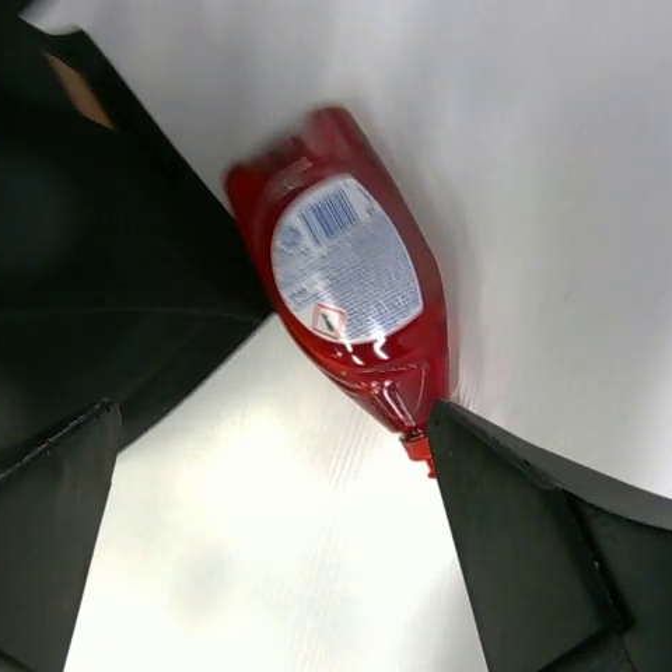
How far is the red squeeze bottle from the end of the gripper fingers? 14.1cm
